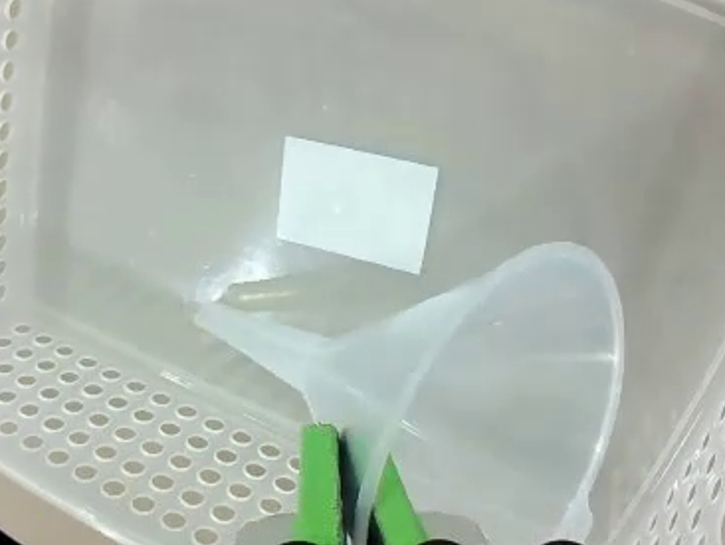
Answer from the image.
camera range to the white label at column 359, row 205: 8.9 inches
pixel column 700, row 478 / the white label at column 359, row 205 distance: 5.4 inches
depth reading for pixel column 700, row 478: 7.7 inches
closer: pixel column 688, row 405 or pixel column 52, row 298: pixel column 688, row 405
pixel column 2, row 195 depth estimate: 10.2 inches
